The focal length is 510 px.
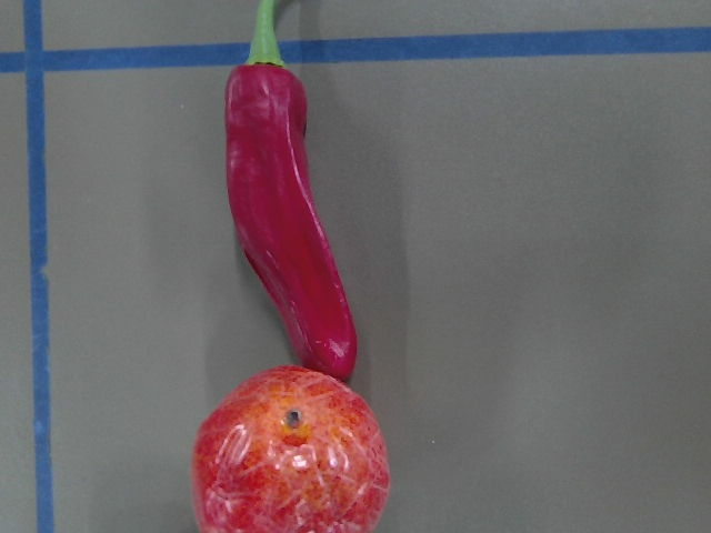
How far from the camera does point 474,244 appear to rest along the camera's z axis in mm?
229

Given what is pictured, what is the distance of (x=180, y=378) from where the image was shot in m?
0.26

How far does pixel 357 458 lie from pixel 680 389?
14.6 centimetres

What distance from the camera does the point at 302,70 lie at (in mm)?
234

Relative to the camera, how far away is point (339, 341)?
0.22 metres

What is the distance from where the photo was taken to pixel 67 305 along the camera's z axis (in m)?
0.26

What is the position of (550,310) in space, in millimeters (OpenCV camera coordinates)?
(86, 20, 227)

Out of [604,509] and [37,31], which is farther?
[37,31]

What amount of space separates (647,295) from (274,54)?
0.19 m

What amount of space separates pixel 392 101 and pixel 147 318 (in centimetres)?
15.8

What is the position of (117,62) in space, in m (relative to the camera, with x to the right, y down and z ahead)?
(-0.115, -0.097, 0.247)

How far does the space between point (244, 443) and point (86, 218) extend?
0.15 m

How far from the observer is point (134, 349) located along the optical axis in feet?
0.84

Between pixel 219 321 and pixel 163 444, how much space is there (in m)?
0.07

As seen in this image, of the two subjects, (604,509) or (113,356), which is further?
(113,356)

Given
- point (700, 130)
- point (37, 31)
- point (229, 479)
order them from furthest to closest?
point (37, 31) → point (700, 130) → point (229, 479)

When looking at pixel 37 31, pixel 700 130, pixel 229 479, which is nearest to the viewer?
pixel 229 479

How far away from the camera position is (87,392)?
10.38 inches

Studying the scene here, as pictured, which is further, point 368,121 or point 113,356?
point 113,356

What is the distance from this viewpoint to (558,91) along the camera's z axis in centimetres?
21.9

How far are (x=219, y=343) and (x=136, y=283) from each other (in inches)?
2.03

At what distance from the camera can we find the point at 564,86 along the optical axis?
21.8 cm

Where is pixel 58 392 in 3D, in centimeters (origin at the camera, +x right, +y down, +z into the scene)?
(-15.5, 6.7, 26.6)
